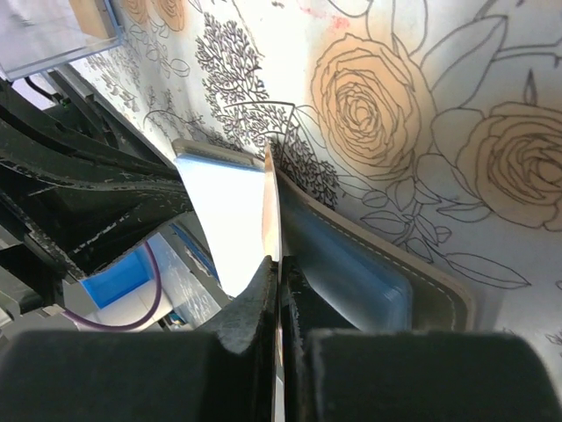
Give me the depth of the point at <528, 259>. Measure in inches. 3.2
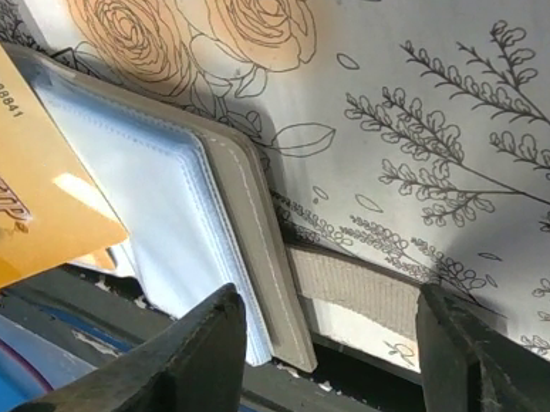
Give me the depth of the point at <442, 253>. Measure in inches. 5.3
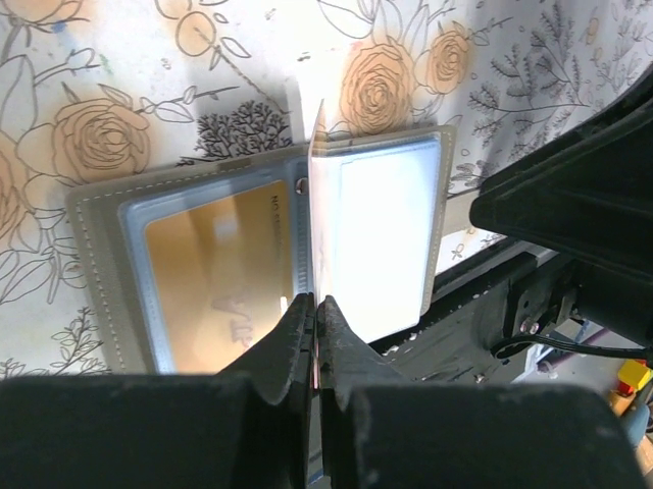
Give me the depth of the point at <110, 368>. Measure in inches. 6.1
